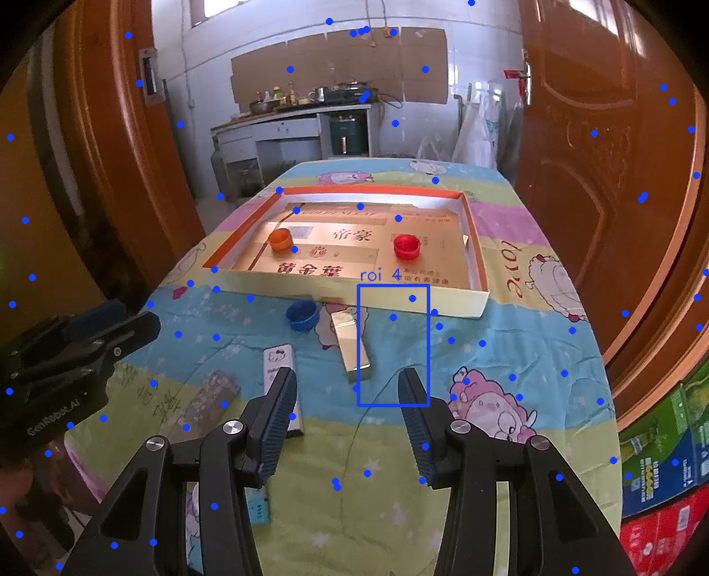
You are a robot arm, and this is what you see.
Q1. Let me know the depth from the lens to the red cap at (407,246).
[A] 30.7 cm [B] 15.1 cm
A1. [A] 30.7 cm

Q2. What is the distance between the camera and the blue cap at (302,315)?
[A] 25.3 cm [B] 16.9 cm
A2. [A] 25.3 cm

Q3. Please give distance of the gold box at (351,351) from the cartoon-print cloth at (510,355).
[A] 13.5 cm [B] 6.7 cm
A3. [A] 13.5 cm

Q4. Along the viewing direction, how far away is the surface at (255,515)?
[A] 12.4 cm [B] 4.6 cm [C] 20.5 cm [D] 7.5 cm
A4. [A] 12.4 cm

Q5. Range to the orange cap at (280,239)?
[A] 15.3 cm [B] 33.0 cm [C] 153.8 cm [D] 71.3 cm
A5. [B] 33.0 cm

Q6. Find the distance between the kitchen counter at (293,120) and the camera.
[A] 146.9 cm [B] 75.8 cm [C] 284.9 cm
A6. [A] 146.9 cm

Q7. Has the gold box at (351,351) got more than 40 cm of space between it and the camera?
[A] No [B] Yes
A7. [A] No

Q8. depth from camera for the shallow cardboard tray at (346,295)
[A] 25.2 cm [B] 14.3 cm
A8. [A] 25.2 cm

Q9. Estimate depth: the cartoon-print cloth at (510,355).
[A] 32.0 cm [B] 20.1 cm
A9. [B] 20.1 cm

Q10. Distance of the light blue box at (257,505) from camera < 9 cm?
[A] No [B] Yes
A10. [A] No

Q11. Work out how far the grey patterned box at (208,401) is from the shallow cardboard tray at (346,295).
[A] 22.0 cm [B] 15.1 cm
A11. [B] 15.1 cm

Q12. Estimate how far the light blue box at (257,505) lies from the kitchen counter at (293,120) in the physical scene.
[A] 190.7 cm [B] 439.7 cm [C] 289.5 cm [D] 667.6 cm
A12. [A] 190.7 cm

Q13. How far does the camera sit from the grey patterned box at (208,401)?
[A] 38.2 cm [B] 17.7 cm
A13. [B] 17.7 cm

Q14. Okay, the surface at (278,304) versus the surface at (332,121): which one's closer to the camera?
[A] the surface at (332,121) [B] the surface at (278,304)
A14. [B] the surface at (278,304)

